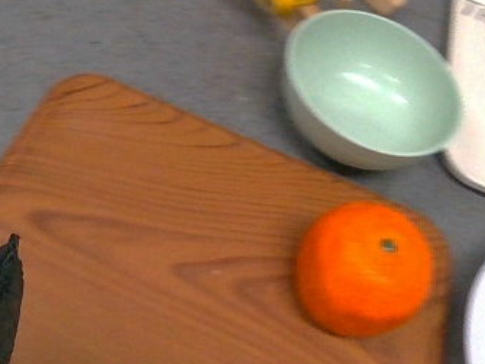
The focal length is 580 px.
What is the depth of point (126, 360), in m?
0.315
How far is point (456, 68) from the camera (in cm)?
53.8
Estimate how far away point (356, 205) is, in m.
0.332
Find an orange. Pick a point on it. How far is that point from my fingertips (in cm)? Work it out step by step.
Where the fingertips would meet: at (263, 267), depth ≈ 10.2 cm
Orange: at (364, 267), depth ≈ 30.5 cm
Forward = object depth - fingertip depth = 30.5 - 10.2 = 20.3 cm
Right of the fingertips ≈ 7.4 cm
Down from the fingertips ≈ 3.7 cm
Straight-line distance = √(forward² + right² + down²) = √(20.3² + 7.4² + 3.7²) = 21.9 cm
